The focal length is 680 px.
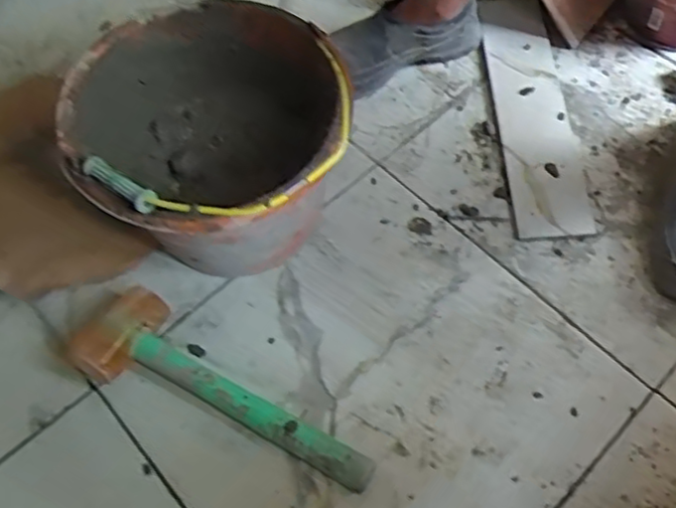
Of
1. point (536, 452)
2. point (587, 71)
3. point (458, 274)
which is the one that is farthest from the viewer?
point (587, 71)

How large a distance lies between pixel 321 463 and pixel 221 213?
0.258 metres

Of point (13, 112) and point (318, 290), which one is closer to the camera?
point (318, 290)

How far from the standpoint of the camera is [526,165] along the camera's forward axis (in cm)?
80.5

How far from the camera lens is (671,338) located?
693 millimetres

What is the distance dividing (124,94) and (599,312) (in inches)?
21.90

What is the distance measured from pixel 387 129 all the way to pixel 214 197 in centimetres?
23.5

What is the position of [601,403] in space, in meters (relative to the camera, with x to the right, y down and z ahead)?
(0.264, 0.149, 0.672)

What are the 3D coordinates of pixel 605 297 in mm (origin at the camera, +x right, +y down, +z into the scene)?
(290, 48, 720)

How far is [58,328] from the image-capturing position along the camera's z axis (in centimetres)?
74.7

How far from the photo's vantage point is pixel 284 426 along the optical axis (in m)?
0.664

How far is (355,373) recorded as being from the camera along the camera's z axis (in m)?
0.708

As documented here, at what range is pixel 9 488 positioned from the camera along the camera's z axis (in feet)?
2.317

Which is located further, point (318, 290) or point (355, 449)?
point (318, 290)

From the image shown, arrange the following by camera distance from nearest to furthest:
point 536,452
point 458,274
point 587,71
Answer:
1. point 536,452
2. point 458,274
3. point 587,71

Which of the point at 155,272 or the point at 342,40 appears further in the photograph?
the point at 342,40

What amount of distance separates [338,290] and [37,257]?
1.167 ft

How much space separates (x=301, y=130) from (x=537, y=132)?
0.976 feet

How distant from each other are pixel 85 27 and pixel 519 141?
65.8 cm

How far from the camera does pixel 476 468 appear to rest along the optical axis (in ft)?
2.145

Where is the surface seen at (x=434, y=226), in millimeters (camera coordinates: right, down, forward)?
(114, -33, 788)

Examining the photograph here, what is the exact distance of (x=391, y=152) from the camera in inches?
33.25

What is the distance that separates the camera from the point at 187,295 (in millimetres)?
769
